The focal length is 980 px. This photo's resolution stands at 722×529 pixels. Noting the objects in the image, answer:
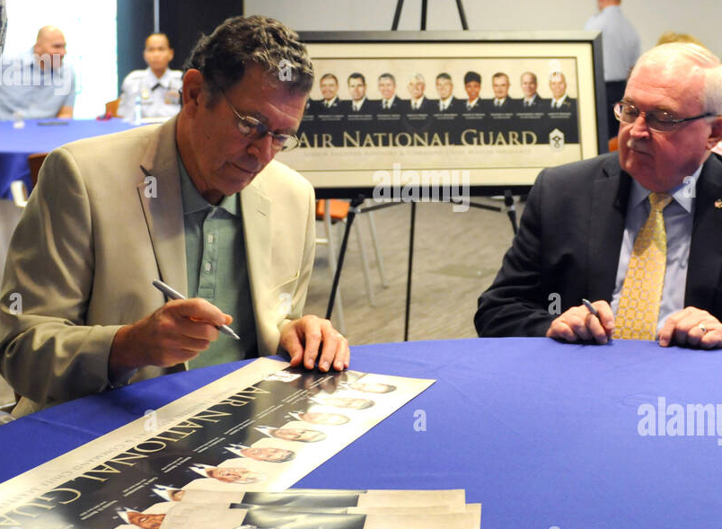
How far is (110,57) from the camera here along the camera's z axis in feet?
37.0

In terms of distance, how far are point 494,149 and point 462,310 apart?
2.49 m

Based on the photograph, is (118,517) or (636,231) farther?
(636,231)

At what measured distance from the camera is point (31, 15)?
10350mm

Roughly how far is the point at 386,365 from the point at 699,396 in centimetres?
54

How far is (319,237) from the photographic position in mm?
7190

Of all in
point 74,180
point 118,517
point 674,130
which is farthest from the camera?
point 674,130

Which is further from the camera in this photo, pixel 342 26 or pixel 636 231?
pixel 342 26

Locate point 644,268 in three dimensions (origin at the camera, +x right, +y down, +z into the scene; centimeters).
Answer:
(67, 1, 227)

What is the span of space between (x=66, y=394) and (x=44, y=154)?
3.04 metres

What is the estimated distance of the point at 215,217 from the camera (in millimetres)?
1913

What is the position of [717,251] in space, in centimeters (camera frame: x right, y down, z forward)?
(82, -3, 220)

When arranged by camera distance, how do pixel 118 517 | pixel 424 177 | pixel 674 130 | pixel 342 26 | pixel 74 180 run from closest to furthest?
1. pixel 118 517
2. pixel 74 180
3. pixel 674 130
4. pixel 424 177
5. pixel 342 26

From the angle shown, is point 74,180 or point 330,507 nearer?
point 330,507

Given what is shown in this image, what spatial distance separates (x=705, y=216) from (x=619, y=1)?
7.39m

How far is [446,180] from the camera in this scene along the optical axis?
10.5ft

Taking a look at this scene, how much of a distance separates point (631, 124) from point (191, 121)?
1028 mm

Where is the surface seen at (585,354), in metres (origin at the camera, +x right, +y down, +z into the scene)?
(0.42, 0.17, 1.81)

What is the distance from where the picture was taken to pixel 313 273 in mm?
6844

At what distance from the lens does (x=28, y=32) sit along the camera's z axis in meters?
10.5

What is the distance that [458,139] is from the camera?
329 cm

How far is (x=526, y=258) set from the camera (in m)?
2.43

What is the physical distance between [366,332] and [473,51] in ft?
7.20
